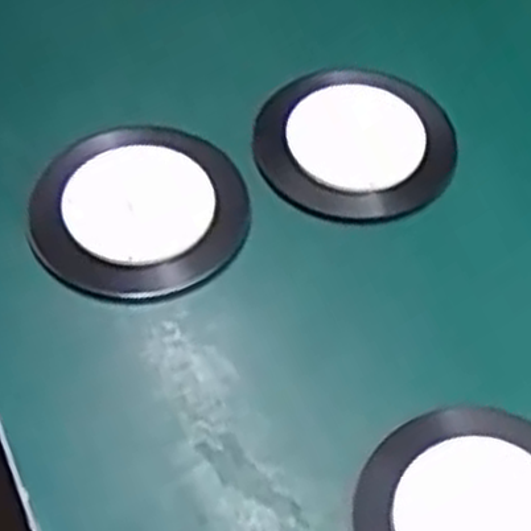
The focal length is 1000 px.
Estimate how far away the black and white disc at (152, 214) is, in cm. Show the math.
Opposite edges: (27, 214), (251, 214)
Actual size ≈ 10.5 cm
Size in the image = 251 - 27 = 224 px
Depth = focal length · actual size / size in the image = 1000 · 10.5 / 224 = 46.9 cm
